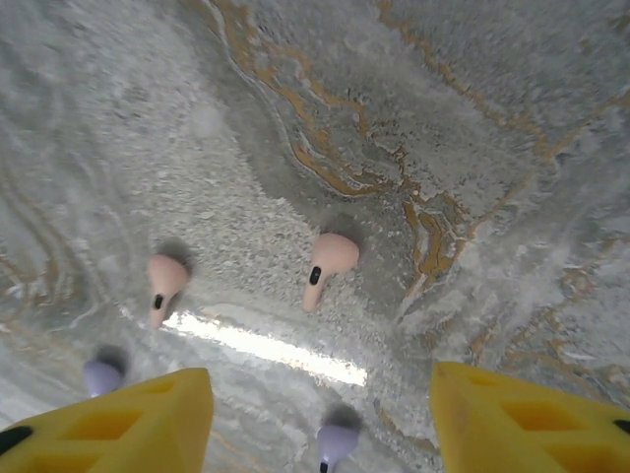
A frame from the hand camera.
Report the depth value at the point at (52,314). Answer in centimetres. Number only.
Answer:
16.9
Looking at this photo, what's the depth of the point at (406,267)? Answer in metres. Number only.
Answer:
0.140
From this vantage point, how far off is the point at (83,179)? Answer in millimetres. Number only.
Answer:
151
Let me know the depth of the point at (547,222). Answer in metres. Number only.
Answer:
0.128
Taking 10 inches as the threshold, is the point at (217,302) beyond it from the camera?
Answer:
no
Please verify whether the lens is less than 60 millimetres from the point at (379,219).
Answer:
no
